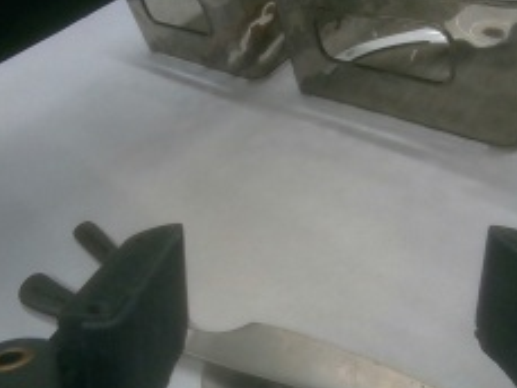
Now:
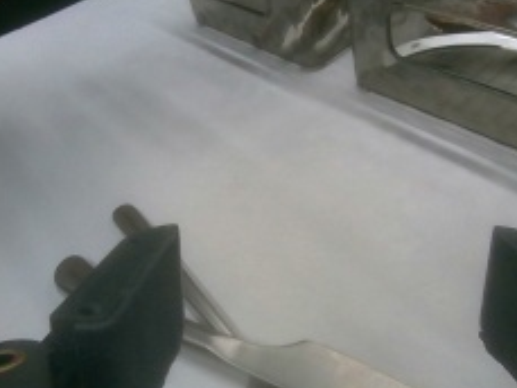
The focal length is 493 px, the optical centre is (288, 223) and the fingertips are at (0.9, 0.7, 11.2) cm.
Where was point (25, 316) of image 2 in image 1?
out of view
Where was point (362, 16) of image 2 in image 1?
[296, 26]
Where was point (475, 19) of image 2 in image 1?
[393, 15]
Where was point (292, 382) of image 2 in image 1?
[240, 361]
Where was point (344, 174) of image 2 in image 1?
[290, 172]
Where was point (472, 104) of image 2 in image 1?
[404, 96]
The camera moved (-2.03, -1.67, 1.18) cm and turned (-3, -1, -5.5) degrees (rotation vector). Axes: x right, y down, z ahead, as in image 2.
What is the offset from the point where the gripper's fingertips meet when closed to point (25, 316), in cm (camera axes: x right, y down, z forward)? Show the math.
Match in image 1: out of view, so can't triangulate
Depth by eye ≈ 23.5 cm
Right of the camera = (x − centre x) × depth / focal length = (25 − 288) × 23.5 / 493 = -12.5 cm
Down from the camera = (y − centre y) × depth / focal length = (316 − 223) × 23.5 / 493 = 4.4 cm
Offset = (right, down, depth) − fingertips = (-12.5, 4.4, 23.5) − (0.9, 0.7, 11.2) = (-13.4, 3.7, 12.3) cm
If I closed now, would that point be between the fingertips? no
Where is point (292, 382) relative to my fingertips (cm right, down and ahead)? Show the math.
Match in image 1: (240, 361)
Lens distortion: small
Corrected for the turn = (240, 361) rotated by (3, 1, 5.5) degrees = (238, 329)
Shift in x = 238 − 292 = -54 px
Pixels from centre = 238 − 288 = -50 px
Depth = (focal length × move right − pixels from centre × move ahead) / shift = (493 × (-2.03) − (-50) × 1.18) / (-54) = (-1000.79 − (-59)) / (-54) = -941.79 / (-54) = 17.4 cm
Right of the camera = (x − centre x) × depth / focal length = (292 − 288) × 17.4 / 493 = 0.1 cm
Down from the camera = (y − centre y) × depth / focal length = (382 − 223) × 17.4 / 493 = 5.6 cm
Offset = (right, down, depth) − fingertips = (0.1, 5.6, 17.4) − (0.9, 0.7, 11.2) = (-0.8, 4.9, 6.2) cm
If I closed now, would that point be between the fingertips? no
